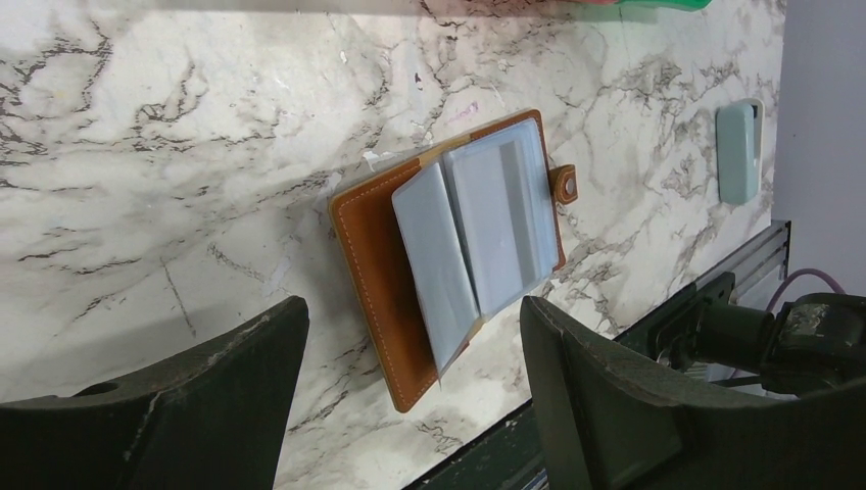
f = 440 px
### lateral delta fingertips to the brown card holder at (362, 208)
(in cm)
2.2 cm to the left

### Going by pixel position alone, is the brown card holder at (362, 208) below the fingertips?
no

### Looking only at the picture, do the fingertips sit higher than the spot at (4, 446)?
yes

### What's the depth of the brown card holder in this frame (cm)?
17.2 cm

